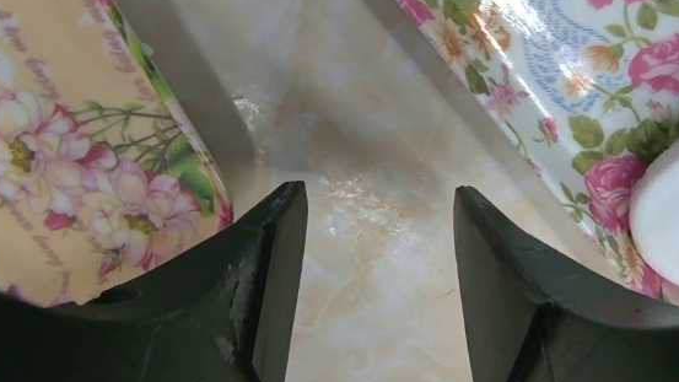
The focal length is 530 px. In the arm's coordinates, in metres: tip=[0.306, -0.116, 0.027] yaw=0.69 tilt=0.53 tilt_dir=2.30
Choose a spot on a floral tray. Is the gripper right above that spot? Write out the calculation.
Floral tray: at (32, 179)
Going straight down, the gripper lands at: (377, 179)
Offset right in the picture ≈ -0.102 m
Offset up in the picture ≈ 0.002 m
Picture right, in the arm's axes = (cos(yaw), sin(yaw)) = (cos(0.69), sin(0.69)) = (0.771, 0.637)
Picture up, in the arm's axes = (-sin(yaw), cos(yaw)) = (-0.637, 0.771)
Move = offset right × picture right + offset up × picture up = -0.102 × (0.771, 0.637) + 0.002 × (-0.637, 0.771) = (-0.080, -0.063) m
Goal = tip + move = (0.306, -0.116) + (-0.080, -0.063) = (0.226, -0.179) m
Distance to move = √((-0.080)² + (-0.063)²) = 0.102 m
Lined up (within 0.02 m)? 0.102 ≥ 0.02, so no
